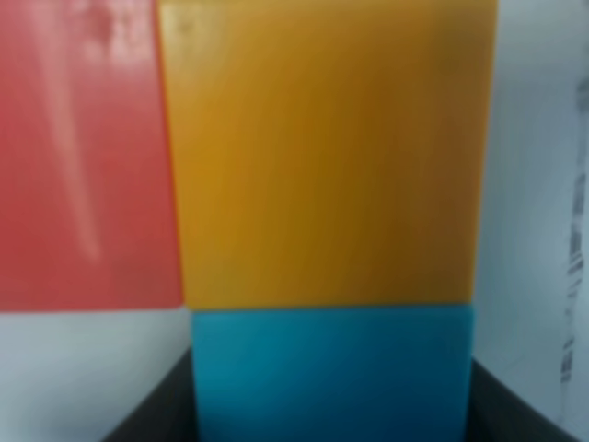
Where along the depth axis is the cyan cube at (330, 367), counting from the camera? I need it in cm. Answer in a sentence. The camera sees the cyan cube at (330, 367) at a depth of 9.1 cm.
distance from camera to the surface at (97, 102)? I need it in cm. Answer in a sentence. Measured from the camera, the surface at (97, 102) is 9.6 cm away.
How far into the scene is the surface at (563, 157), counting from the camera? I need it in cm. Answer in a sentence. By my estimate, the surface at (563, 157) is 10.6 cm from the camera.
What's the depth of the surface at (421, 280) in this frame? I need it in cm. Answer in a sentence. The surface at (421, 280) lies at roughly 8.6 cm from the camera.
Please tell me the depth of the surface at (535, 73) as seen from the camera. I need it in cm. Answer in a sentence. Measured from the camera, the surface at (535, 73) is 10.1 cm away.
